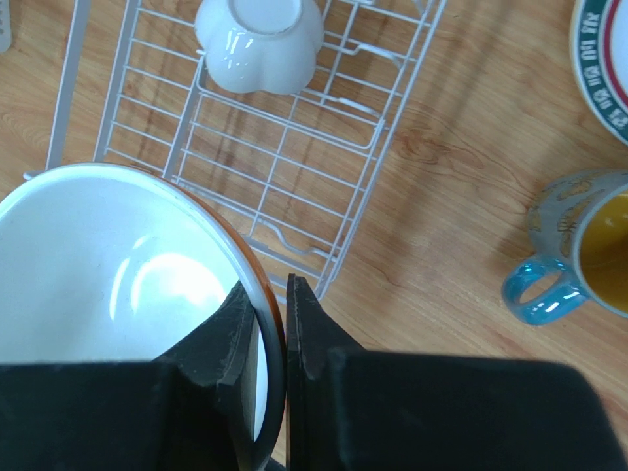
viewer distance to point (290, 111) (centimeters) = 40
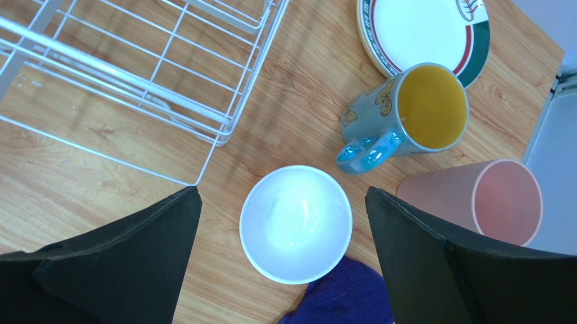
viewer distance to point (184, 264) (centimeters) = 13
